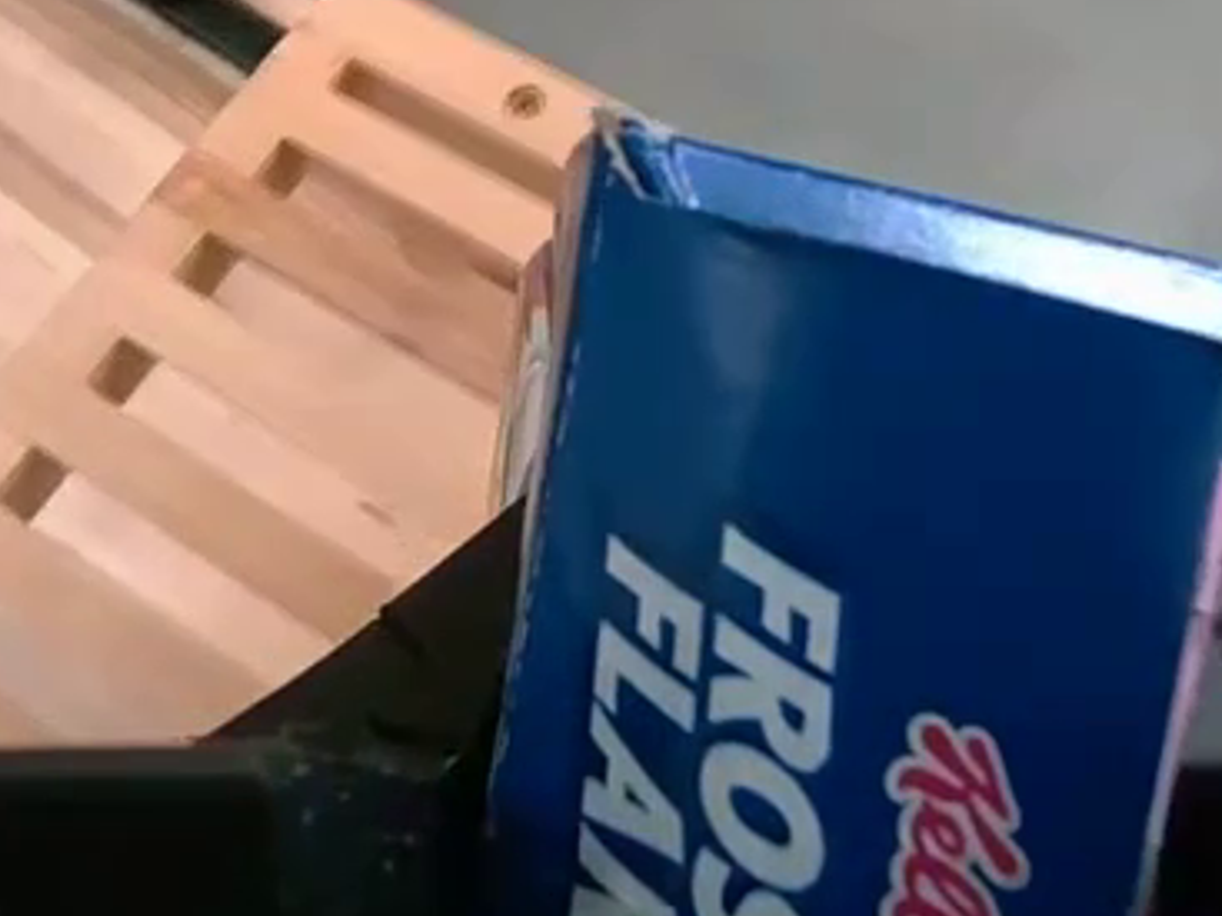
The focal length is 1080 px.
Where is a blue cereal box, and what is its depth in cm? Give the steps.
Location: (897, 411)
Edge pixels: (529, 514), (1191, 681)
Size in pixels = √((1191 − 529)² + (681 − 514)²) = 683 px
True size ≈ 3.5 cm
Depth = focal length × true size / size in pixels = 1080 × 3.5 / 683 = 5.5 cm
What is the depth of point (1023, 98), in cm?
143.7
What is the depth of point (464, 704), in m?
0.063
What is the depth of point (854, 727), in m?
0.056
